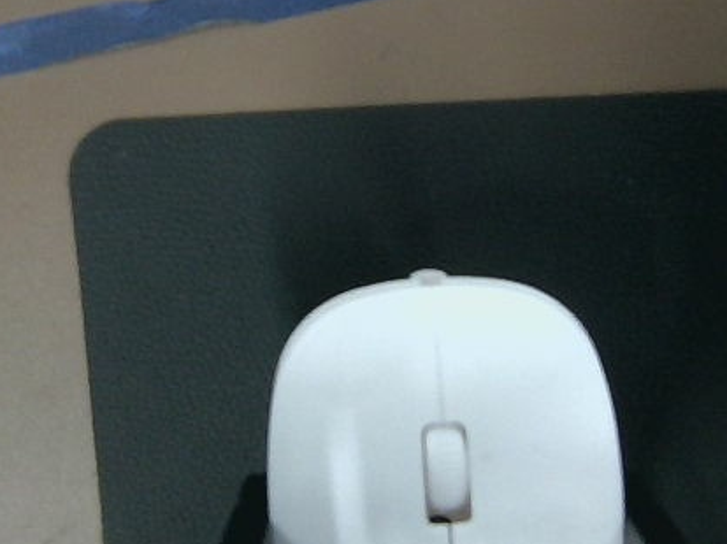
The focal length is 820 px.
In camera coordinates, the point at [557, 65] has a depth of 16.0 centimetres.
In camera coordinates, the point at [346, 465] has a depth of 13.1 centimetres.
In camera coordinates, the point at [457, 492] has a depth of 13.1 centimetres.
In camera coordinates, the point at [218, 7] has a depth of 15.8 centimetres.
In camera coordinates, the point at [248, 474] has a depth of 15.8 centimetres.
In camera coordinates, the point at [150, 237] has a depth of 16.6 centimetres.
